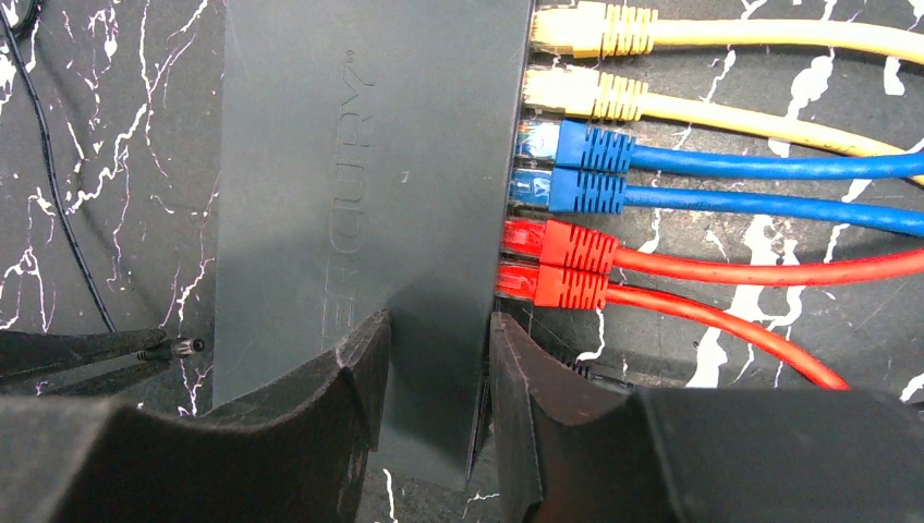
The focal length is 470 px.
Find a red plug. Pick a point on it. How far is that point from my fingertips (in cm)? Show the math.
Where the fingertips would meet: pixel (437, 322), depth ≈ 14.9 cm
Red plug: pixel (569, 245), depth ≈ 14.2 cm
Forward = object depth - fingertip depth = 14.2 - 14.9 = -0.7 cm
Right of the fingertips ≈ 4.0 cm
Down from the fingertips ≈ -2.4 cm
Straight-line distance = √(forward² + right² + down²) = √((-0.7)² + 4.0² + (-2.4)²) = 4.7 cm
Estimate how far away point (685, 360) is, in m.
0.154
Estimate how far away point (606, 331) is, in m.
0.159
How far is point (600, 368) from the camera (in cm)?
16.2
